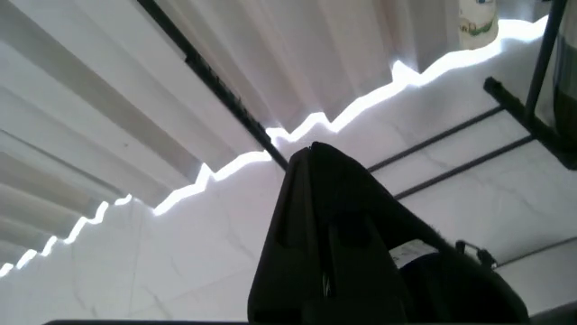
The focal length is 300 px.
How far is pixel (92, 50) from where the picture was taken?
around 34.7 inches
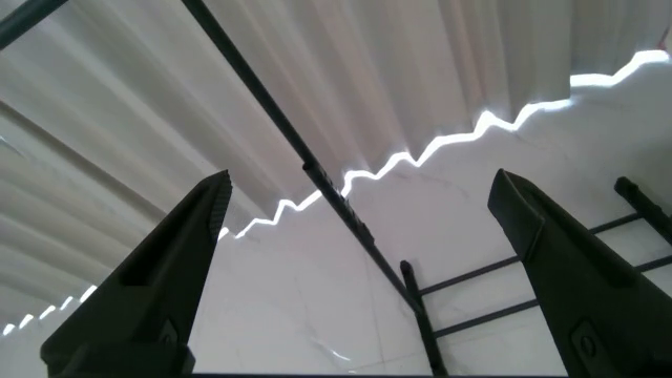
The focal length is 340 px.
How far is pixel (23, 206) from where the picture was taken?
around 48.0 inches
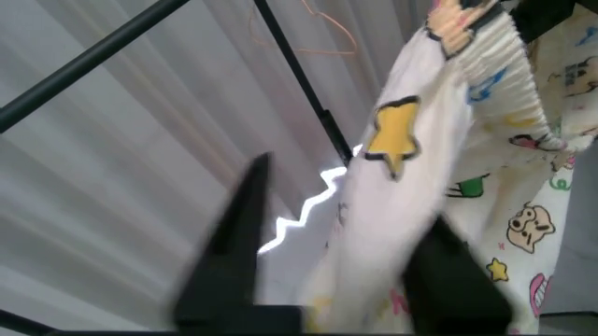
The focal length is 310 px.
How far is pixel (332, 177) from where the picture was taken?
around 59.8 inches
